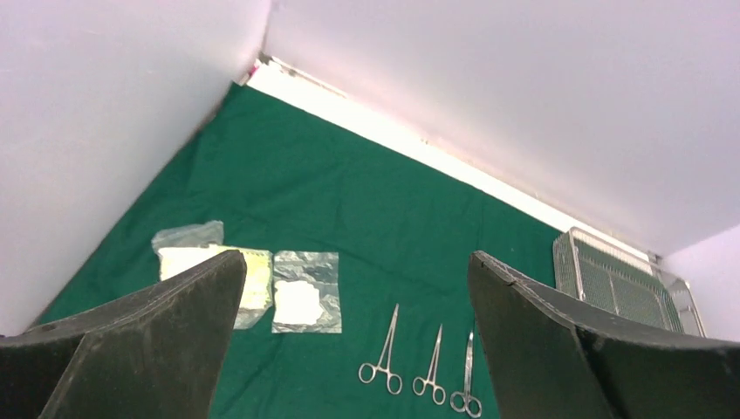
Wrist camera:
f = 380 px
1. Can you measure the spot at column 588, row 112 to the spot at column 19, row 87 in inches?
35.3 in.
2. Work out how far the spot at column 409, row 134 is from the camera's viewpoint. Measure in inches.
35.7 in.
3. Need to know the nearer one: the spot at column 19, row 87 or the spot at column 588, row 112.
The spot at column 19, row 87.
